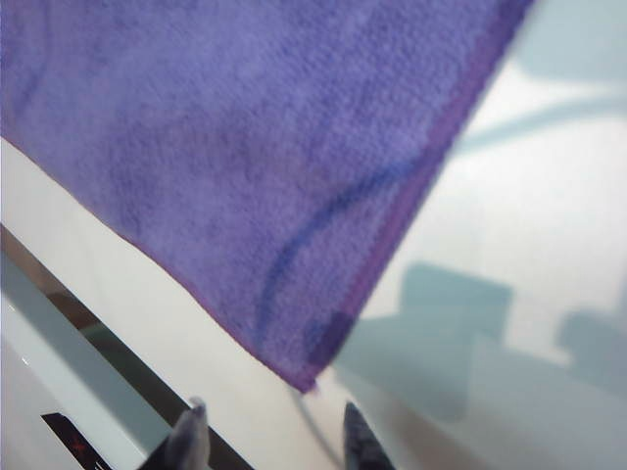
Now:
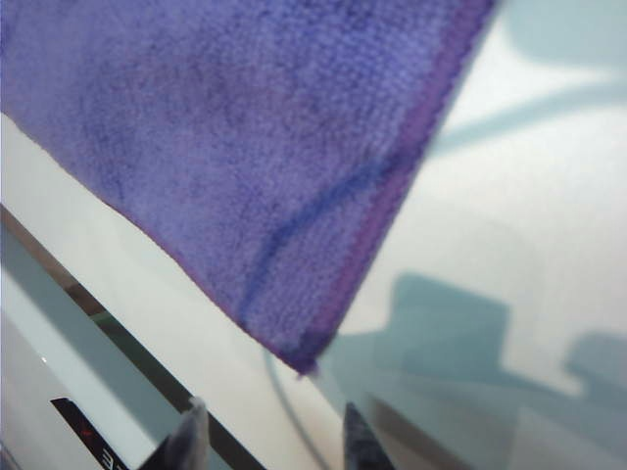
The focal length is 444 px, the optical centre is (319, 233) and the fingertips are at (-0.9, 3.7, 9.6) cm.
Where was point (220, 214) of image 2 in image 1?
[234, 254]
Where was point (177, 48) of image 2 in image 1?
[208, 120]
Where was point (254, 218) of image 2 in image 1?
[266, 259]
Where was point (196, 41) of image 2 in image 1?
[226, 117]
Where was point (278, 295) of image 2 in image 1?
[285, 324]
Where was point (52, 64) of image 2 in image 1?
[83, 117]
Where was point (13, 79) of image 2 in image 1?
[39, 125]
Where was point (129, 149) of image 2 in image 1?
[151, 193]
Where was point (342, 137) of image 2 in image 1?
[347, 199]
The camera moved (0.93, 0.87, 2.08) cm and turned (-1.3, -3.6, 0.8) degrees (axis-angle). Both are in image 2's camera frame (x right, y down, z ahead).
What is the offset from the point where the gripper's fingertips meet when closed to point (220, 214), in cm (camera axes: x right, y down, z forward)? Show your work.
In image 1: (234, 254)
Lens distortion: small
Corrected for the turn = (234, 254) rotated by (1.3, 3.6, -0.8) degrees = (263, 245)
Disparity in x = 263 - 220 = 43 px
Pixels from centre = 263 - 319 = -56 px
Depth = (focal length * move right - pixels from centre * move ahead) / disparity = (444 * 0.93 - (-56) * 2.08) / 43 = (412.92 - (-116.48)) / 43 = 529.4 / 43 = 12.3 cm
Right of the camera = (x - centre x) * depth / focal length = (220 - 319) * 12.3 / 444 = -2.7 cm
Down from the camera = (y - centre y) * depth / focal length = (214 - 233) * 12.3 / 444 = -0.5 cm
From the fingertips = (right, down, depth) - fingertips = (-2.7, -0.5, 12.3) - (-0.9, 3.7, 9.6) = (-1.8, -4.2, 2.7) cm
Would closing now pinch that exact spot? no
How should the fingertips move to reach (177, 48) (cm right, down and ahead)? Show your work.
In image 1: (208, 120)
Lens distortion: small
Corrected for the turn = (208, 120) rotated by (1.3, 3.6, -0.8) degrees = (235, 112)
Disparity in y = 112 - 48 = 64 px
Pixels from centre = 112 - 233 = -121 px
Depth = (focal length * move down - pixels from centre * move ahead) / disparity = (444 * 0.87 - (-121) * 2.08) / 64 = (386.28 - (-251.68)) / 64 = 637.96 / 64 = 10.0 cm
Right of the camera = (x - centre x) * depth / focal length = (177 - 319) * 10.0 / 444 = -3.2 cm
Down from the camera = (y - centre y) * depth / focal length = (48 - 233) * 10.0 / 444 = -4.2 cm
From the fingertips = (right, down, depth) - fingertips = (-3.2, -4.2, 10.0) - (-0.9, 3.7, 9.6) = (-2.3, -7.9, 0.4) cm
Would closing now pinch that exact spot? no
